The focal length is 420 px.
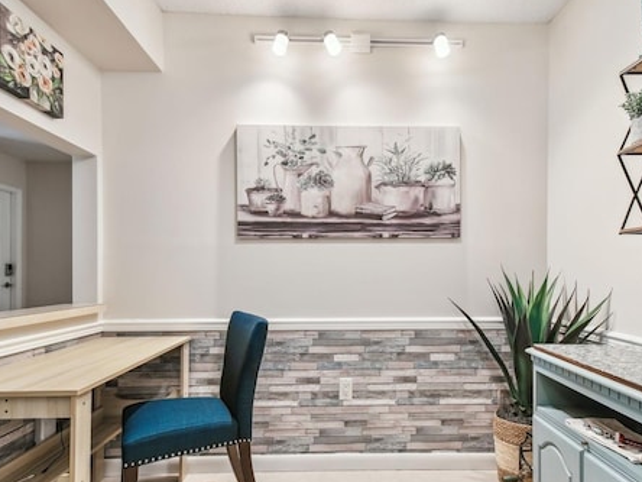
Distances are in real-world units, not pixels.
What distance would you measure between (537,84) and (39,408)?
114 inches

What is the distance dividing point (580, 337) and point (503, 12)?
1866 mm

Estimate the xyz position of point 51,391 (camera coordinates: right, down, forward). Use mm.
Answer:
(-863, 488, 1385)

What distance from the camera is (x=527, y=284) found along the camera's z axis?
2.46m

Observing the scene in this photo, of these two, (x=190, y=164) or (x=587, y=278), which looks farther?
(x=190, y=164)

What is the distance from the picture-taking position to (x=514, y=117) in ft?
8.28

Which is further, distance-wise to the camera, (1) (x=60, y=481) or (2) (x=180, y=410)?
(2) (x=180, y=410)

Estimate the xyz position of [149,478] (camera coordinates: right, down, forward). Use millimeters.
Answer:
(-954, 1333, 2344)

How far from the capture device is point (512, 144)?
8.26ft

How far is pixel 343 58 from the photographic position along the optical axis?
2556mm

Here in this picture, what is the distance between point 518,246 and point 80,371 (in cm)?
232

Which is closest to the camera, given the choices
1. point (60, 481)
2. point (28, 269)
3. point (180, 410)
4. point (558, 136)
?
point (60, 481)

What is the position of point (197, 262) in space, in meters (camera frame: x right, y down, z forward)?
(-0.71, 0.13, 2.51)

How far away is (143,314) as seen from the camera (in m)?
2.50

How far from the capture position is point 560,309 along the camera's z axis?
234cm

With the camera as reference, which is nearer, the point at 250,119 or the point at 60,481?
the point at 60,481

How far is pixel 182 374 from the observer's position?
234 centimetres

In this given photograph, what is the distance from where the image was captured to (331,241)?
2482 mm

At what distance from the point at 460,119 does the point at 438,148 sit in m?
0.24

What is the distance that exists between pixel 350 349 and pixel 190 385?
3.15 ft

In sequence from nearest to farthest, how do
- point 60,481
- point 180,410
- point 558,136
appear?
point 60,481 < point 180,410 < point 558,136

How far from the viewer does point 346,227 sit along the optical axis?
247cm

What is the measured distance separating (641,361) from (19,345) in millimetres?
2449
